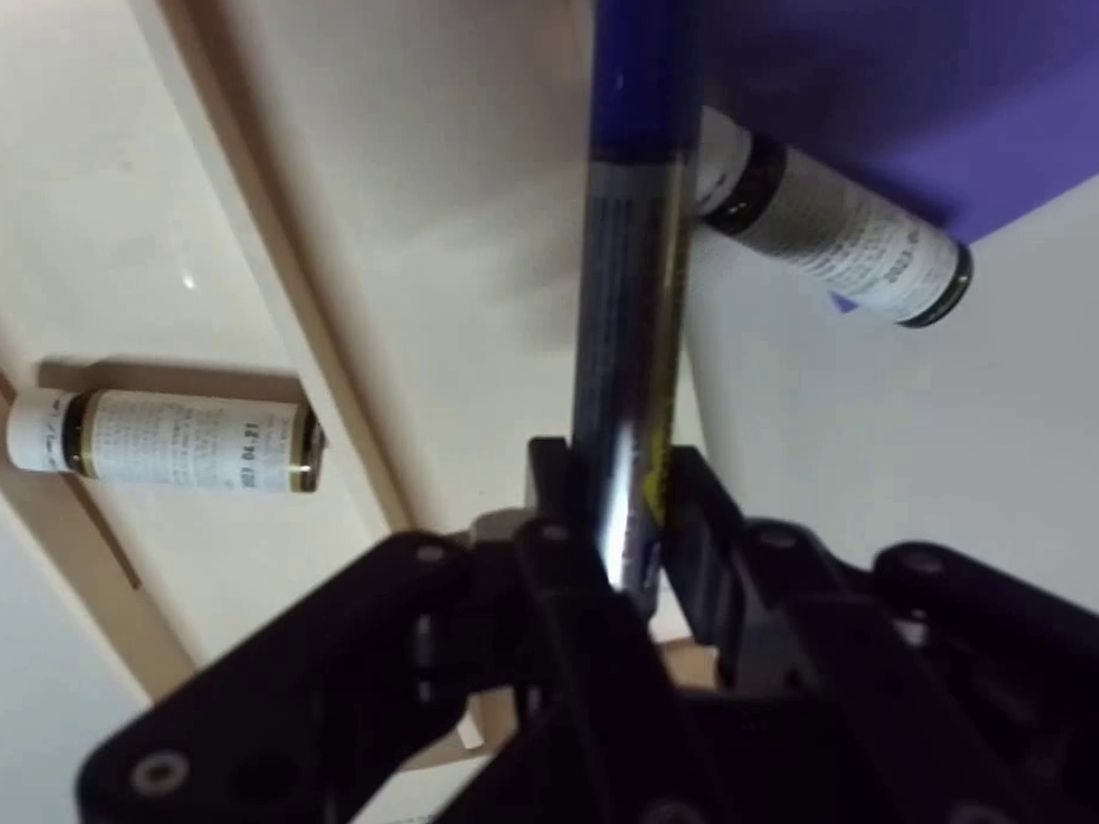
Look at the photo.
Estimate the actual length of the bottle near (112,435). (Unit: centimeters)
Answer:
~7.9 cm
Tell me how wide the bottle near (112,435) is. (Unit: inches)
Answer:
~0.9 in
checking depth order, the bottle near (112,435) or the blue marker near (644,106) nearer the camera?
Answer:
The blue marker
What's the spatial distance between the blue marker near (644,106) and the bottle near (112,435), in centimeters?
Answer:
~15.5 cm
